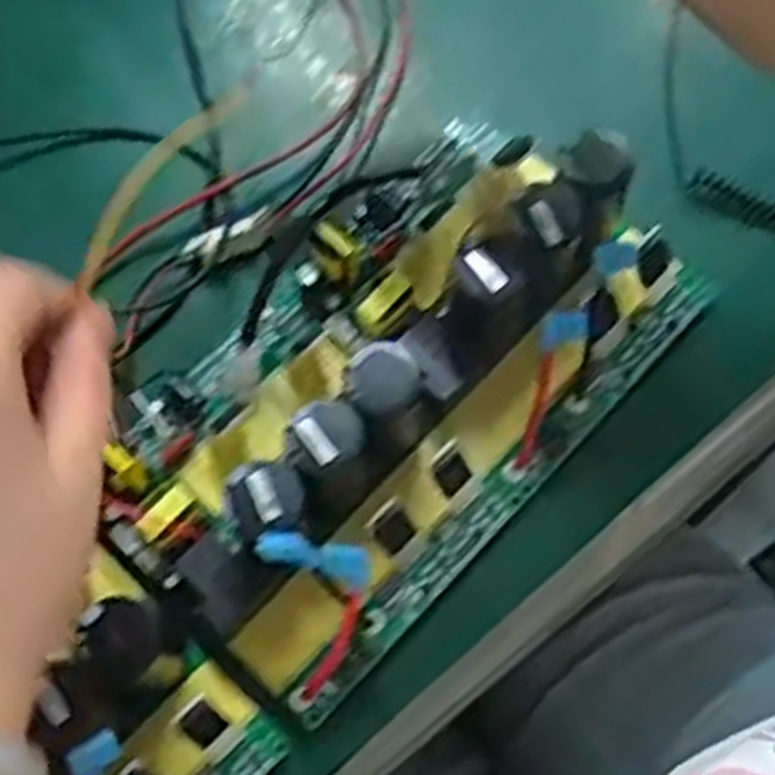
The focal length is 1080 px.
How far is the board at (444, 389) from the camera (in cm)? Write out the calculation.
Endpoints: (172, 611), (631, 152)
True size ≈ 25.9 cm
Size in the image = √((631 - 172)² + (611 - 152)²) = 649 px
Distance from the camera = focal length × true size / size in the image = 1080 × 25.9 / 649 = 43.1 cm
